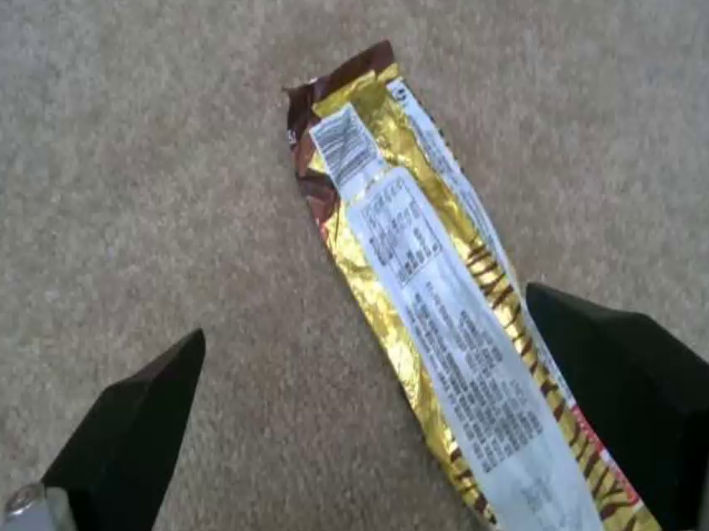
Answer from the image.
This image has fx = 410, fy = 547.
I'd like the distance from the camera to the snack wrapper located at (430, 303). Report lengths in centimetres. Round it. 17 centimetres
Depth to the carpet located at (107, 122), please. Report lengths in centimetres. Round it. 20 centimetres
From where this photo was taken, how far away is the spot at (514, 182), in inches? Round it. 8 inches
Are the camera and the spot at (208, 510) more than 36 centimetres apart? no
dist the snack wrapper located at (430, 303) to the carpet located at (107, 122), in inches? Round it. 7 inches
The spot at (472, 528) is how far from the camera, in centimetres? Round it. 16 centimetres
